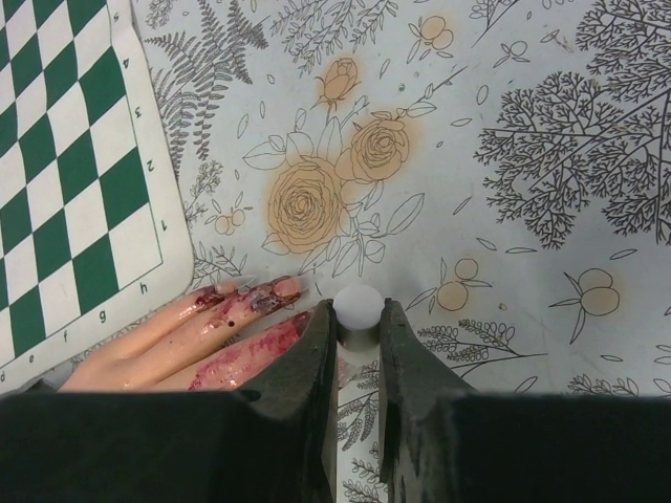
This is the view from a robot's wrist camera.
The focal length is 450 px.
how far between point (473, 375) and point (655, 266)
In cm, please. That's roughly 6.7 cm.
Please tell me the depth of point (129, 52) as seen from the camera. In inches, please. Depth: 11.1 in.
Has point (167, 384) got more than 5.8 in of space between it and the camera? Yep
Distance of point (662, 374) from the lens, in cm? 12.7 cm.
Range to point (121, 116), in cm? Somewhere near 27.8 cm.
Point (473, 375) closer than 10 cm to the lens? Nope
